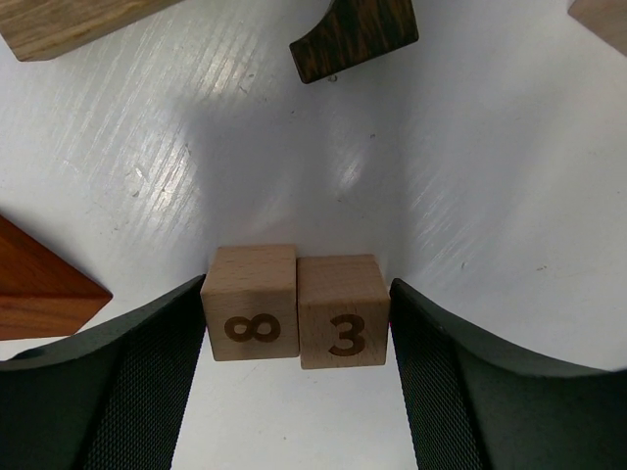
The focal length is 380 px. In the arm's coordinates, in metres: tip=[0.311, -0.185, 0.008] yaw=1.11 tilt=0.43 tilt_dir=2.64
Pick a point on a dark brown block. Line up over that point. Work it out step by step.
Dark brown block: at (353, 37)
Going straight down, the gripper lands at: (296, 282)
Gap right in the picture ≈ 0.014 m
Gap up in the picture ≈ 0.084 m
Picture right, in the arm's axes = (cos(yaw), sin(yaw)) = (cos(1.11), sin(1.11)) = (0.445, 0.896)
Picture up, in the arm's axes = (-sin(yaw), cos(yaw)) = (-0.896, 0.445)
Move = gap right × picture right + gap up × picture up = 0.014 × (0.445, 0.896) + 0.084 × (-0.896, 0.445) = (-0.069, 0.050) m
Target = tip + move = (0.311, -0.185) + (-0.069, 0.050) = (0.242, -0.135) m
Length of the move = √((-0.069)² + 0.050²) = 0.085 m
Lined up before moving (within 0.02 m)? 0.085 ≥ 0.02, so no
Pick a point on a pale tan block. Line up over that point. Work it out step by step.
Pale tan block: at (69, 22)
Going straight down, the gripper lands at: (296, 282)
Gap right in the picture ≈ -0.057 m
Gap up in the picture ≈ 0.088 m
Picture right, in the arm's axes = (cos(yaw), sin(yaw)) = (cos(1.11), sin(1.11)) = (0.445, 0.896)
Picture up, in the arm's axes = (-sin(yaw), cos(yaw)) = (-0.896, 0.445)
Move = gap right × picture right + gap up × picture up = -0.057 × (0.445, 0.896) + 0.088 × (-0.896, 0.445) = (-0.104, -0.012) m
Target = tip + move = (0.311, -0.185) + (-0.104, -0.012) = (0.207, -0.197) m
Length of the move = √((-0.104)² + (-0.012)²) = 0.105 m
Lined up before moving (within 0.02 m)? 0.105 ≥ 0.02, so no
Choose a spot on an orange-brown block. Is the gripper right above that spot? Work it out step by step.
Orange-brown block: at (39, 292)
Going straight down, the gripper lands at: (296, 282)
Gap right in the picture ≈ -0.087 m
Gap up in the picture ≈ 0.007 m, ignoring height (the point only appears below the landing spot because of the viewpoint)
Picture right, in the arm's axes = (cos(yaw), sin(yaw)) = (cos(1.11), sin(1.11)) = (0.445, 0.896)
Picture up, in the arm's axes = (-sin(yaw), cos(yaw)) = (-0.896, 0.445)
Move = gap right × picture right + gap up × picture up = -0.087 × (0.445, 0.896) + 0.007 × (-0.896, 0.445) = (-0.045, -0.075) m
Target = tip + move = (0.311, -0.185) + (-0.045, -0.075) = (0.266, -0.260) m
Length of the move = √((-0.045)² + (-0.075)²) = 0.087 m
Lined up (within 0.02 m)? 0.087 ≥ 0.02, so no
